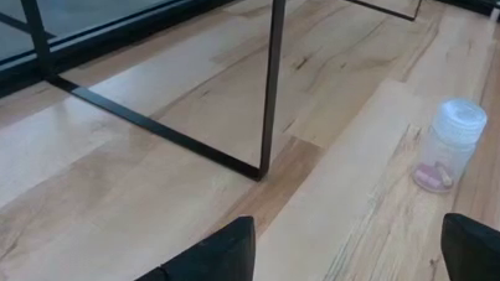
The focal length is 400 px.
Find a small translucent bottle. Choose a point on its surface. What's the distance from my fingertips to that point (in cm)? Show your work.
Where the fingertips would meet: pixel (348, 234), depth ≈ 11.0 cm
Small translucent bottle: pixel (454, 130), depth ≈ 26.0 cm
Forward = object depth − fingertip depth = 26.0 − 11.0 = 15.0 cm
Right of the fingertips ≈ 8.3 cm
Down from the fingertips ≈ -4.1 cm
Total distance = √(forward² + right² + down²) = √(15.0² + 8.3² + (-4.1)²) = 17.6 cm
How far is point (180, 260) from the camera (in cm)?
7.7
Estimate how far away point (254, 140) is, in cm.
30.5
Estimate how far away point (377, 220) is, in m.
0.260
